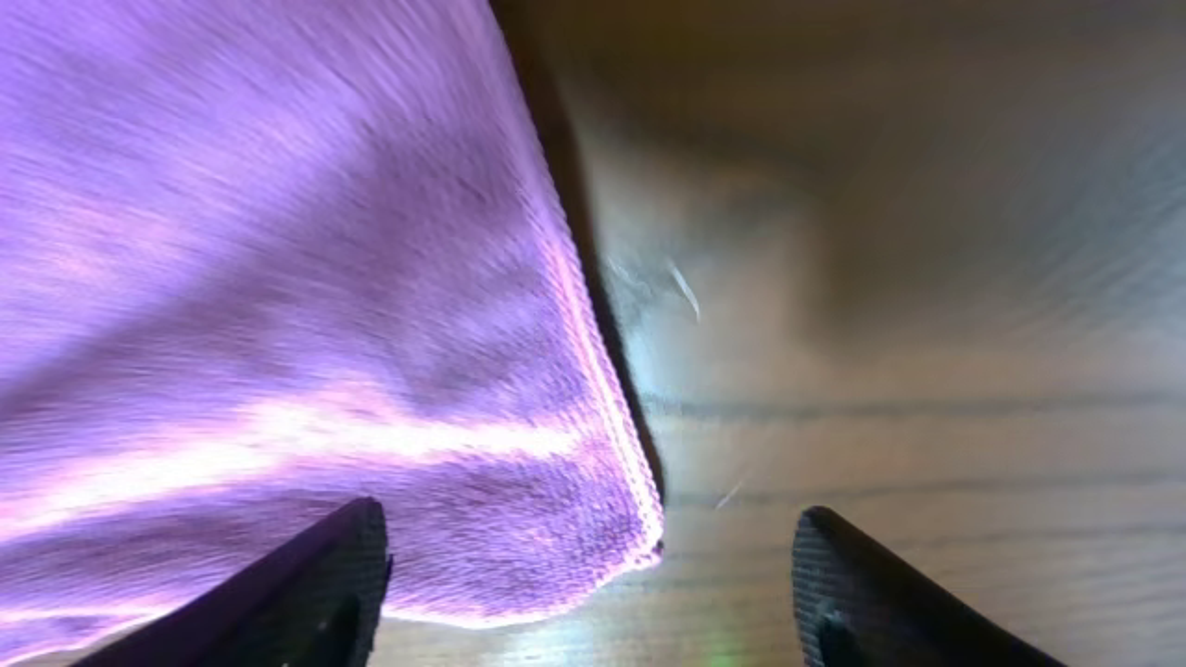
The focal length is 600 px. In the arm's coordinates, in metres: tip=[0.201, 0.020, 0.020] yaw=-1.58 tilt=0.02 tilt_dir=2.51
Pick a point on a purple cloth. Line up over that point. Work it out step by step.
Purple cloth: pixel (302, 339)
Where the gripper would land: (589, 429)
Error right in the picture ≈ -0.056 m
Error up in the picture ≈ 0.020 m
Picture right, in the arm's axes = (cos(yaw), sin(yaw)) = (cos(-1.58), sin(-1.58)) = (-0.009, -1.000)
Picture up, in the arm's axes = (-sin(yaw), cos(yaw)) = (1.000, -0.009)
Move = error right × picture right + error up × picture up = -0.056 × (-0.009, -1.000) + 0.020 × (1.000, -0.009) = (0.021, 0.056) m
Goal = tip + move = (0.201, 0.020) + (0.021, 0.056) = (0.222, 0.076) m
Length of the move = √(0.021² + 0.056²) = 0.060 m
Lined up before the move (within 0.02 m)? 0.060 ≥ 0.02, so no
